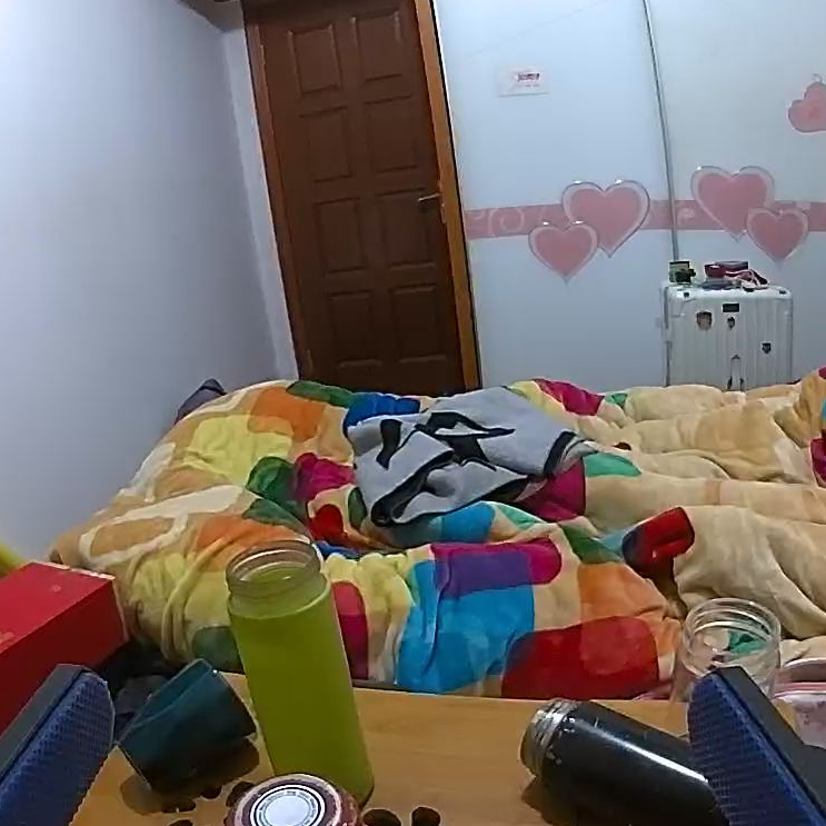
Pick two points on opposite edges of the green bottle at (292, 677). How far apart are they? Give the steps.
Actual size ≈ 5.9 cm
Edge pixels: (250, 688), (347, 665)
Apparent size = sqrt((347 - 250)^2 + (688 - 665)^2) = 100 px
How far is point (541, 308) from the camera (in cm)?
224.4
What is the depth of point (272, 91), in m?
2.69
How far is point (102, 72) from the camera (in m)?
1.84
